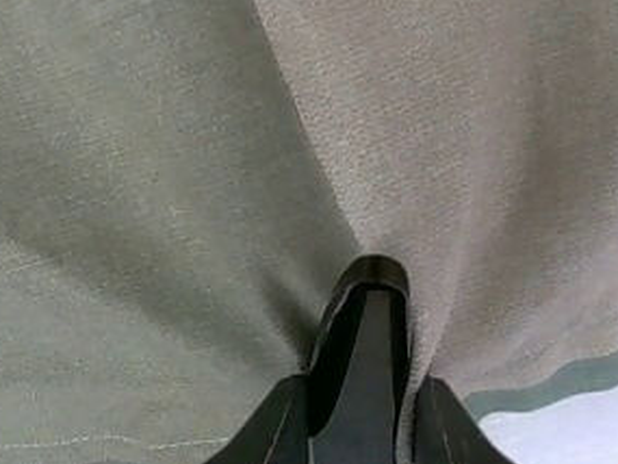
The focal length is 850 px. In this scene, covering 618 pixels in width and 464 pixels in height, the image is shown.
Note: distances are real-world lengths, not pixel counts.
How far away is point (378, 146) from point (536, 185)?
33 millimetres

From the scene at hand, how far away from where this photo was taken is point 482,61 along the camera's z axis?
160mm

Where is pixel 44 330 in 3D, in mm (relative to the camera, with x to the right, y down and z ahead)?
(-58, 22, 190)

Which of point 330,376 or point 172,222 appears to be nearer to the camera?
point 330,376

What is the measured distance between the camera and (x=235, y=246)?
180mm

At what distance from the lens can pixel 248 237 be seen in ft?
0.588

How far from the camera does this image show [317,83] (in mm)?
163

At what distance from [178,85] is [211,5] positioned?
0.017 m

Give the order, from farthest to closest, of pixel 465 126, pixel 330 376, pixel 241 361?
pixel 241 361 > pixel 465 126 > pixel 330 376

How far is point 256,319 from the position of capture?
0.188 m

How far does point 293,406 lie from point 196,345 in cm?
6.5

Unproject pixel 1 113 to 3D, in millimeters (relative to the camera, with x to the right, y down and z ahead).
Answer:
(-59, -22, 169)

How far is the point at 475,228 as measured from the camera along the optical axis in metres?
0.174

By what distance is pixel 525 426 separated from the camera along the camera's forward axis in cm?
20.4

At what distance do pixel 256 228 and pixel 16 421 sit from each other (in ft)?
0.261

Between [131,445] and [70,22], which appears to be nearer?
[70,22]

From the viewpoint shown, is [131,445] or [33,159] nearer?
[33,159]

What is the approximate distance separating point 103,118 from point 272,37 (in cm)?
3.7

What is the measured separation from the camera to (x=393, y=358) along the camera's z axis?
14.0cm

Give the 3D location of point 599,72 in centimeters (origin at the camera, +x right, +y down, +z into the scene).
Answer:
(5.5, -3.0, 15.9)

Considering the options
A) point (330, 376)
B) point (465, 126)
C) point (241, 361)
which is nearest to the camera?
point (330, 376)

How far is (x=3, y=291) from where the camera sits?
0.610 feet
